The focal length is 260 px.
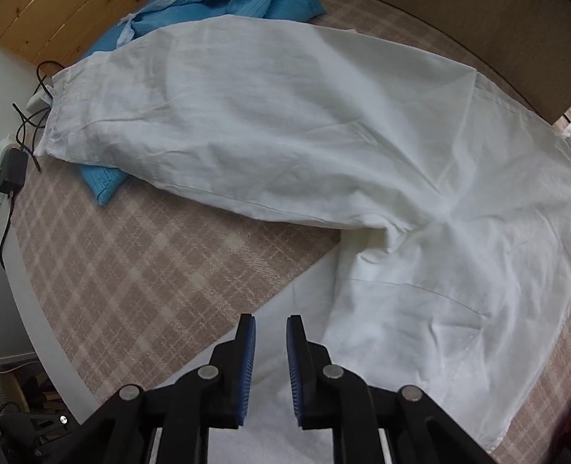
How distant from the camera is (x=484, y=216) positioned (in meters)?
0.160

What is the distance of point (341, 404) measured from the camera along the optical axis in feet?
0.198

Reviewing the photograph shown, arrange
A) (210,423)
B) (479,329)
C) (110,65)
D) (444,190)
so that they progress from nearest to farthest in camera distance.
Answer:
1. (210,423)
2. (479,329)
3. (444,190)
4. (110,65)

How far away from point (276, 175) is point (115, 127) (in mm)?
149

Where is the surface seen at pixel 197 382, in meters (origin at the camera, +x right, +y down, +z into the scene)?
(-0.026, 0.045, 0.067)

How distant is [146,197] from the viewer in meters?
0.202

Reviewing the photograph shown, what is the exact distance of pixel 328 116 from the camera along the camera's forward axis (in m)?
0.159

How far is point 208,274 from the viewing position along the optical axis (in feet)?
0.597

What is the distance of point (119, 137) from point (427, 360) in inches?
10.99

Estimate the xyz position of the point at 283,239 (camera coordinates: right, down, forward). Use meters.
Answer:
(-0.001, 0.005, 0.179)

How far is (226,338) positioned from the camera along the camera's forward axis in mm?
172

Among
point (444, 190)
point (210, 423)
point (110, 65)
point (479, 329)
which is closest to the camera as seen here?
point (210, 423)

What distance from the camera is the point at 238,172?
0.547 ft

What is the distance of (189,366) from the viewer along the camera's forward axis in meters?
0.172

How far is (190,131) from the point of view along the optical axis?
16.7cm

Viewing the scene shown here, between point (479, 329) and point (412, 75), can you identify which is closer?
point (479, 329)

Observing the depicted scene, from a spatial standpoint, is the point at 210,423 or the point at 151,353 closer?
the point at 210,423

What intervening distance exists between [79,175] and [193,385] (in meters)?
0.280

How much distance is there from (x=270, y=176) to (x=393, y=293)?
0.339 feet

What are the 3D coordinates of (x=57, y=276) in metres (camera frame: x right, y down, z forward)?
(-0.253, 0.043, 0.207)

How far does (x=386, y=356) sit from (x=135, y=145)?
0.750 ft

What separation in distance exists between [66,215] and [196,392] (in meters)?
0.276

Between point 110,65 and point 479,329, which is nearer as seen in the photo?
point 479,329
